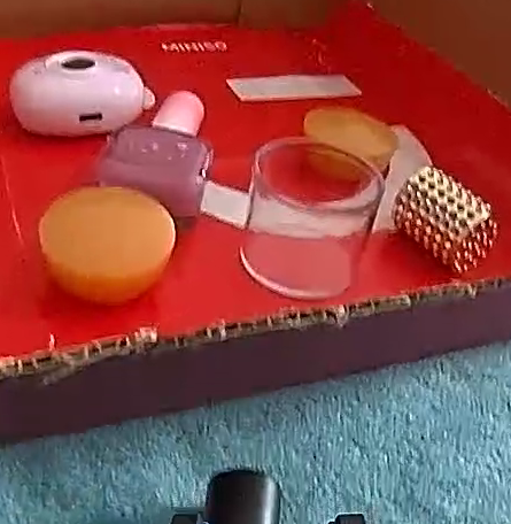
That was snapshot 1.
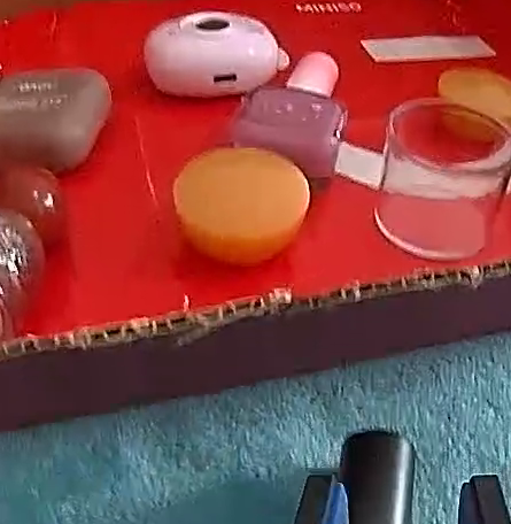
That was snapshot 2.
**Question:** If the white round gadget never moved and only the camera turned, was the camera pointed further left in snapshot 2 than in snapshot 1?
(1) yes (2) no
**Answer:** 1

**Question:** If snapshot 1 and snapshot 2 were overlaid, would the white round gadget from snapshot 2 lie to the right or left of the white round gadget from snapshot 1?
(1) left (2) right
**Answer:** 2

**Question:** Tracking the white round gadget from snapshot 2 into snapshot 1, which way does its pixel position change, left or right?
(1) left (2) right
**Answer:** 1

